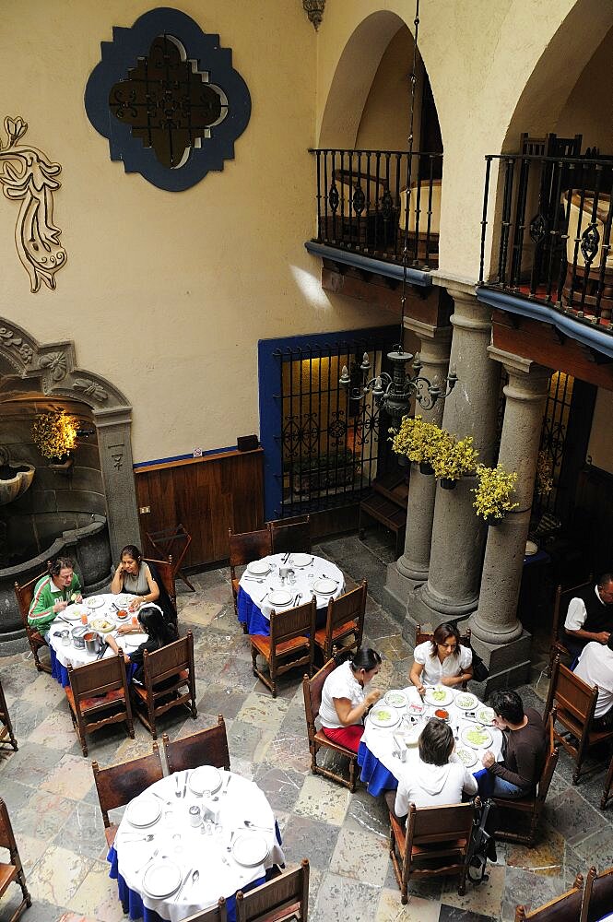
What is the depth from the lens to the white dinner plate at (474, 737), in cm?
519.1
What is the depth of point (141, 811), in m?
4.512
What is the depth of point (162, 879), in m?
4.160
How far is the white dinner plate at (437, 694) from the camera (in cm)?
552.0
